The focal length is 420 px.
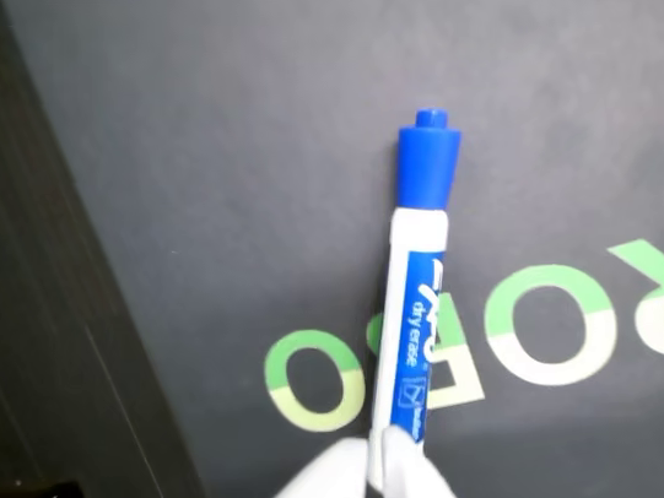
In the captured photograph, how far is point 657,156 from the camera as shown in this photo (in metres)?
0.12

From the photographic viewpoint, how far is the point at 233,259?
156mm

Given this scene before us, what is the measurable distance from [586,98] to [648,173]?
0.03 metres

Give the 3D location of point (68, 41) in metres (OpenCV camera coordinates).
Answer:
(-0.092, -0.073, 0.153)

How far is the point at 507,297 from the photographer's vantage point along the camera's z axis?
135 millimetres

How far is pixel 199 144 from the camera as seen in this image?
14.9 centimetres

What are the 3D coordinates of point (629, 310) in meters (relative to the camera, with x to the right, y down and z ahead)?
(0.091, 0.019, 0.127)

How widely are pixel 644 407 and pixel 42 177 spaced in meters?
0.23

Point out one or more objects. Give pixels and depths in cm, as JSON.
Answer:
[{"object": "blue marker", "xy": [414, 304], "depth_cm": 12.5}]

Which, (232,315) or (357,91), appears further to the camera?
(232,315)

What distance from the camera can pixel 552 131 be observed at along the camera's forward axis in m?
0.12

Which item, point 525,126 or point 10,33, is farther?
point 10,33

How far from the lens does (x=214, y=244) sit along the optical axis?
156mm

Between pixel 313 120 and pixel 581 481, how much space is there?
151 mm

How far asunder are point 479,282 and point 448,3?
0.277 ft

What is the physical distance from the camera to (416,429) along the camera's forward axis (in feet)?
0.44

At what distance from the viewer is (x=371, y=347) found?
15.1 cm

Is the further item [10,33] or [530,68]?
[10,33]
